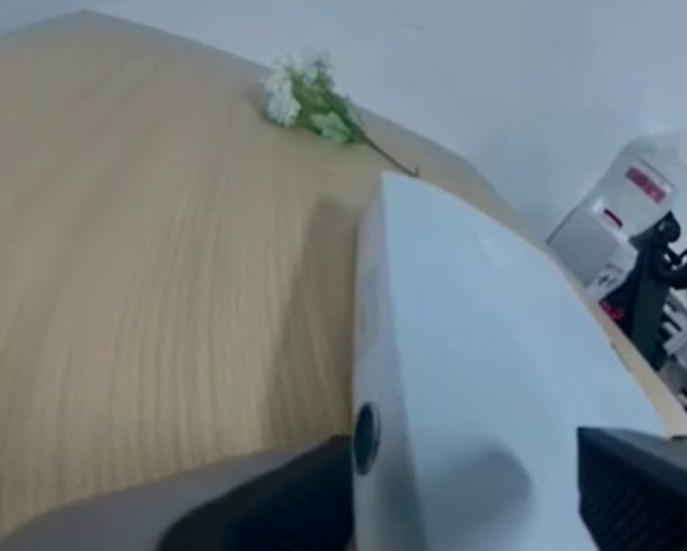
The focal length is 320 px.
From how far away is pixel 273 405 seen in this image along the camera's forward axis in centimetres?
16.5

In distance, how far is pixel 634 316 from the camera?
600 mm

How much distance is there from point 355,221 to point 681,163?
4.429ft

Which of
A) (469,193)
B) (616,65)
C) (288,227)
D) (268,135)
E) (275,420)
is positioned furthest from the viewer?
(616,65)

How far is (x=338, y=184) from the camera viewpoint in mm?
381

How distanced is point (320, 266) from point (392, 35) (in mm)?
649

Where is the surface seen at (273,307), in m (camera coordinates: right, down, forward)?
(-0.044, 0.020, 0.213)

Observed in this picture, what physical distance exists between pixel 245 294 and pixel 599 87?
3.879 ft

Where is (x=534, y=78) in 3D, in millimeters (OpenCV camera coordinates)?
(495, -569, 721)

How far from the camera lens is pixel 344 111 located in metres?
0.47

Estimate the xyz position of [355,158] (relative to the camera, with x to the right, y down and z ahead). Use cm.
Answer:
(1.2, -16.9, 46.8)

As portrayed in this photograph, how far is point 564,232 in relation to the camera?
1.14 m

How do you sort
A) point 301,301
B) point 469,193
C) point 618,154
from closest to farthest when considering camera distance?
point 301,301
point 469,193
point 618,154

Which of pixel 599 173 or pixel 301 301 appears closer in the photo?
pixel 301 301

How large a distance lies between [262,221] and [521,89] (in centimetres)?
86.2

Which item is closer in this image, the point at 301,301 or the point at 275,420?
the point at 275,420

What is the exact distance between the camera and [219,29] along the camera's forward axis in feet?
1.91

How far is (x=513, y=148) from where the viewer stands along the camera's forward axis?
87.1cm

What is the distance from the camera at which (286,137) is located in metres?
0.42

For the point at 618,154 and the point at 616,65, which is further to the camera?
the point at 618,154

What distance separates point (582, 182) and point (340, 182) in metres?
1.14

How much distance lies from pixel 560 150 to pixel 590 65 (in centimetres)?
30.1

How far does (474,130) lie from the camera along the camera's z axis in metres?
0.82
